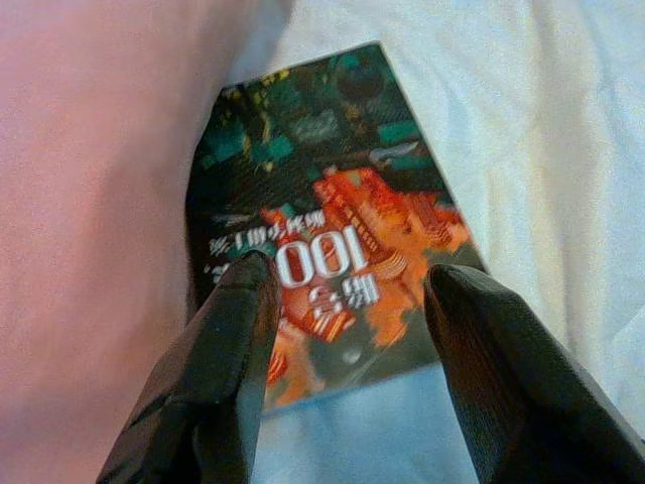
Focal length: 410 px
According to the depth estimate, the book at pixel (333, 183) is 0.228 meters from the camera.
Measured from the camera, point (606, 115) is 0.231 meters away.
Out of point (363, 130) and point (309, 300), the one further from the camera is point (363, 130).
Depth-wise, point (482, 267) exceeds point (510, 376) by 0.139 meters.
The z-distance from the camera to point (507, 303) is 0.074 meters.
